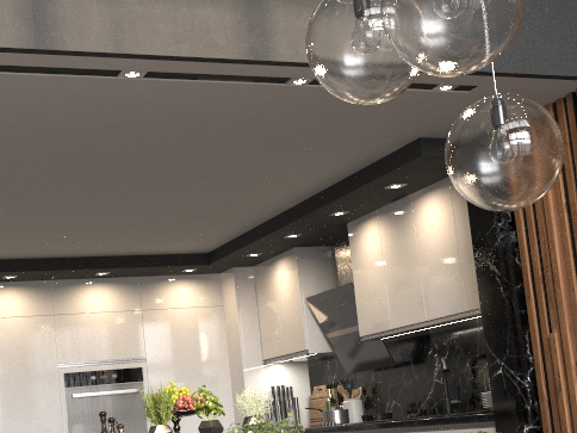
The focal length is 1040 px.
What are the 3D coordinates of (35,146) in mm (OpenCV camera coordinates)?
(-1213, -334, 5017)

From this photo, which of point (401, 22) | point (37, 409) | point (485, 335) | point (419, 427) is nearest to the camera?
point (401, 22)

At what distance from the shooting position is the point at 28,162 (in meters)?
5.29

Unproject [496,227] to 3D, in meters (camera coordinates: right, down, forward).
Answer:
(1.09, 0.06, 5.48)

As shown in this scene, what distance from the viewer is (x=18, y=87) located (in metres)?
4.20

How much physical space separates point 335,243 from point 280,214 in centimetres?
79

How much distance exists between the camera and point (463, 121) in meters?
2.12

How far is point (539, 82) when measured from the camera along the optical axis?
4906mm

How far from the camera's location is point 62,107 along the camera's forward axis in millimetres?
4503

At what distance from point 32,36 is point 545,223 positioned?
109 inches

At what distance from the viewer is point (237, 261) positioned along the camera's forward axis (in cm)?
853

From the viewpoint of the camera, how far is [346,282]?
25.4 ft

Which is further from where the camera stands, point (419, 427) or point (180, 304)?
point (180, 304)

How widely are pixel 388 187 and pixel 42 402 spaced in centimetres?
356

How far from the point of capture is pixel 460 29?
1.71 metres

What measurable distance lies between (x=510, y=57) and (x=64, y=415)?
16.4ft

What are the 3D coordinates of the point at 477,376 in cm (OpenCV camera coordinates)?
(121, 103, 665)

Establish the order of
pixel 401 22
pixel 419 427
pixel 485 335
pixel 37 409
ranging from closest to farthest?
1. pixel 401 22
2. pixel 485 335
3. pixel 419 427
4. pixel 37 409

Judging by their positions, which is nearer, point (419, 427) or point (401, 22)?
point (401, 22)

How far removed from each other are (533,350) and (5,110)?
9.38 ft

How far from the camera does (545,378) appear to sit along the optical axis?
530cm

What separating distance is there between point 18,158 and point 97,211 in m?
1.42

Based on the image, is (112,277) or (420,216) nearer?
(420,216)
